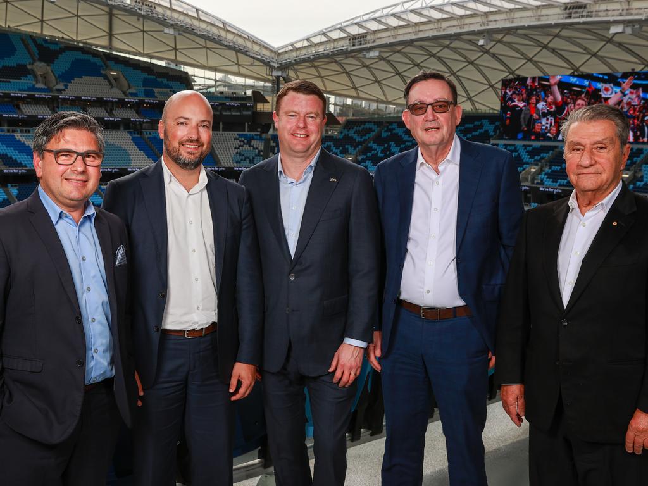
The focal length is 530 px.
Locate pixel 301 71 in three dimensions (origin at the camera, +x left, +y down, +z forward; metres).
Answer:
(1.41, -10.76, 33.16)

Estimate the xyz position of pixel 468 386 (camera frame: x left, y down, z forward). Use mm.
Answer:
(-707, 704, 2590)

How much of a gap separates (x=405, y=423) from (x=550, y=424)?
27.5 inches

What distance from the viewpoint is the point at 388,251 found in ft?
8.84

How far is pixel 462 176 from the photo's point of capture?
8.63ft

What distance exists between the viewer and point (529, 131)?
78.0 ft

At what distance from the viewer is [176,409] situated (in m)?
2.44

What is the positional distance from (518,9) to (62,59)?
1014 inches

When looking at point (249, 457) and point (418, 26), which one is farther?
point (418, 26)

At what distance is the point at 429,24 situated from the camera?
22.4 metres

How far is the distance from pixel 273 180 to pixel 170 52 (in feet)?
114

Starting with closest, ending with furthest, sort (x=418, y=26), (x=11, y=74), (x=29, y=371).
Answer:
1. (x=29, y=371)
2. (x=418, y=26)
3. (x=11, y=74)

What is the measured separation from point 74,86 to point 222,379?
32836mm

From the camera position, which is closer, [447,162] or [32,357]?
[32,357]

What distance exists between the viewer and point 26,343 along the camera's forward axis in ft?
6.32

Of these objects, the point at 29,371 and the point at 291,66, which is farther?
the point at 291,66

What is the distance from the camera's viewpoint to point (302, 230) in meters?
2.48

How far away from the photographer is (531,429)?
8.04 ft

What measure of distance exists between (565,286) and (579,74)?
2345 centimetres

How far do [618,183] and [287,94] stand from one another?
5.02ft

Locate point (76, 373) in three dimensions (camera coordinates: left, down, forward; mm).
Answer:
(930, 488, 1988)

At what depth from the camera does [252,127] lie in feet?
114

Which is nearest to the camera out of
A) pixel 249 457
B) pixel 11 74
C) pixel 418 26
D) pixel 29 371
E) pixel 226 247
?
pixel 29 371
